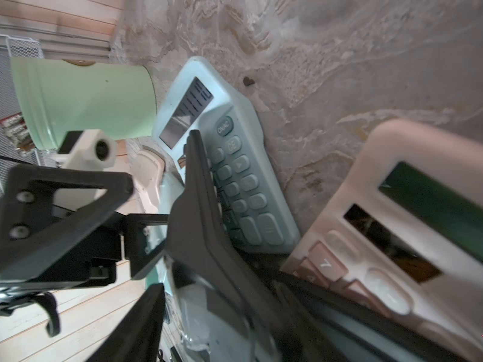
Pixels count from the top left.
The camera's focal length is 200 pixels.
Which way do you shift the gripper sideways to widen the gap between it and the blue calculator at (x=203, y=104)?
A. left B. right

B. right

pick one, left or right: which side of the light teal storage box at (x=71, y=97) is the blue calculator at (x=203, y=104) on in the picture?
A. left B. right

B. right

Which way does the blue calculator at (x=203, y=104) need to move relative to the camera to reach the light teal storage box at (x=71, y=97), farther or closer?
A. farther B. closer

A. farther

